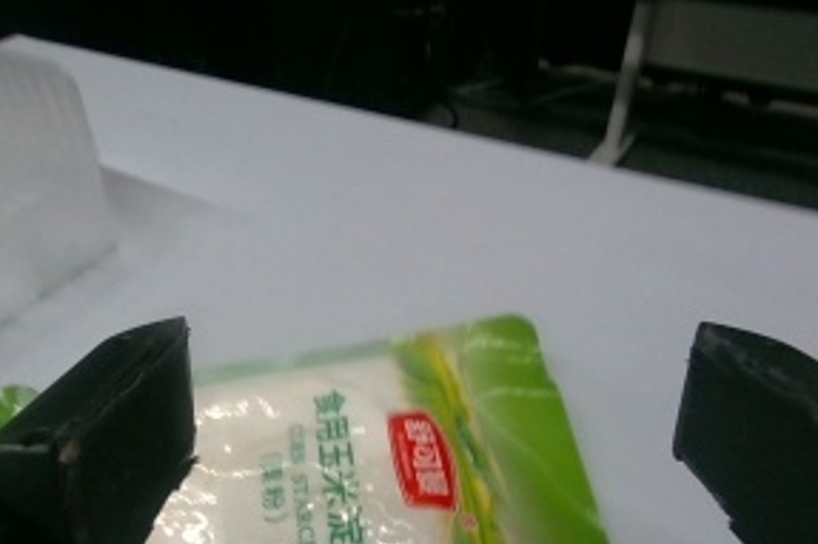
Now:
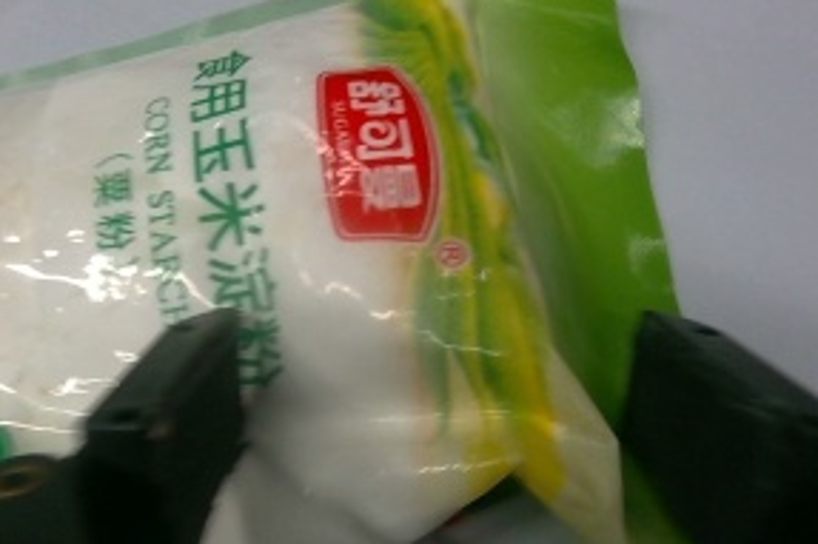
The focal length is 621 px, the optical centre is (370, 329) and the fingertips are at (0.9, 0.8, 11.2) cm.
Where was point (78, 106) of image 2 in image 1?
[244, 422]
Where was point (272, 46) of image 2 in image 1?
[355, 390]
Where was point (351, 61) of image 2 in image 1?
[402, 404]
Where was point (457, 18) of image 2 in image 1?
[454, 373]
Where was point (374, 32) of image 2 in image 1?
[411, 384]
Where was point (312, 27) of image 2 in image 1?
[376, 378]
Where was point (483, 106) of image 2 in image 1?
[474, 429]
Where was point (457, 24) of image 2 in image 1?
[455, 377]
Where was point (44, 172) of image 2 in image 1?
[224, 460]
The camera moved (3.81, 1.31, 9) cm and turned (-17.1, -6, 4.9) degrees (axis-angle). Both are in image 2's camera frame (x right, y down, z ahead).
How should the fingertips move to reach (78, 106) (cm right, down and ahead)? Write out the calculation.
Same point in image 1: (244, 422)
Lens distortion: small
Without the rotation = (244, 422) rotated by (17.1, 6, -4.9) degrees = (311, 243)
Disparity in x = 311 - 78 = 233 px
Pixels from centre = 311 - 370 = -59 px
Depth = (focal length · move right - pixels from centre · move ahead) / disparity = (621 · 3.81 - (-59) · 9) / 233 = (2366.01 - (-531)) / 233 = 2897.01 / 233 = 12.4 cm
Right of the camera = (x - centre x) · depth / focal length = (78 - 370) · 12.4 / 621 = -5.8 cm
Down from the camera = (y - centre y) · depth / focal length = (106 - 329) · 12.4 / 621 = -4.5 cm
Offset = (right, down, depth) - fingertips = (-5.8, -4.5, 12.4) - (0.9, 0.8, 11.2) = (-6.7, -5.3, 1.2) cm
Would closing now pinch that exact spot? no
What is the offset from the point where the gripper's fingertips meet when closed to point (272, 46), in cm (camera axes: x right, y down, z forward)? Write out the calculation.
Same point in image 1: (355, 390)
Lens distortion: small
Without the rotation = (355, 390) rotated by (17.1, 6, -4.9) degrees = (418, 201)
Disparity in y = 201 - 46 = 155 px
Pixels from centre = 201 - 329 = -128 px
Depth = (focal length · move down - pixels from centre · move ahead) / disparity = (621 · 1.31 - (-128) · 9) / 155 = (813.51 - (-1152)) / 155 = 1965.51 / 155 = 12.7 cm
Right of the camera = (x - centre x) · depth / focal length = (272 - 370) · 12.7 / 621 = -2.0 cm
Down from the camera = (y - centre y) · depth / focal length = (46 - 329) · 12.7 / 621 = -5.8 cm
Offset = (right, down, depth) - fingertips = (-2.0, -5.8, 12.7) - (0.9, 0.8, 11.2) = (-2.9, -6.6, 1.5) cm
Would closing now pinch that exact spot? no
